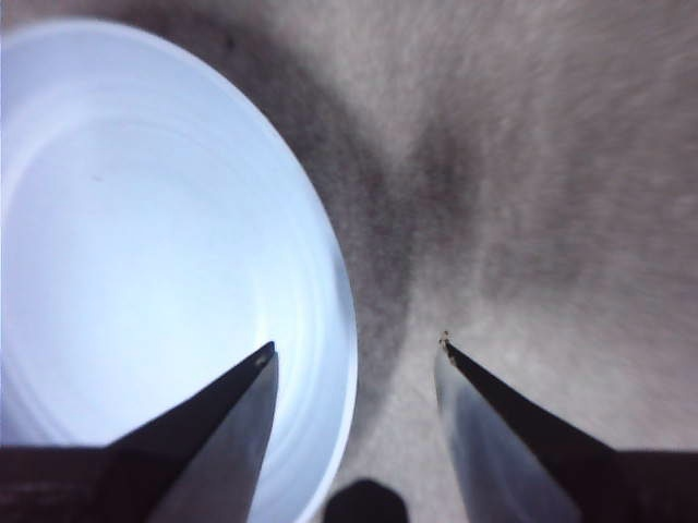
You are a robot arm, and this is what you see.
The plate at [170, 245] lies roughly 103 mm from the fingertips.
